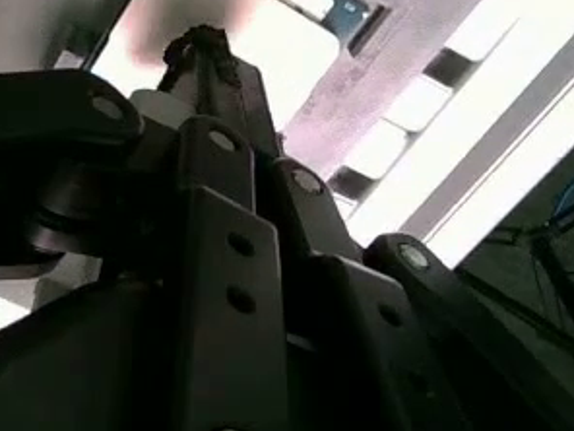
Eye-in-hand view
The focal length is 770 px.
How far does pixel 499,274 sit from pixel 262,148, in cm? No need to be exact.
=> 122 cm.
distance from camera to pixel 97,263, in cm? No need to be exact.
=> 11 cm.
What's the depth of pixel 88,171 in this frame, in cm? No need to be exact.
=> 11 cm.
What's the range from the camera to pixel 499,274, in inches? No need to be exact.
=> 51 in.
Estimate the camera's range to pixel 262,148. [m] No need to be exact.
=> 0.14 m.
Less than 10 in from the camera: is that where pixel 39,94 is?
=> Yep.
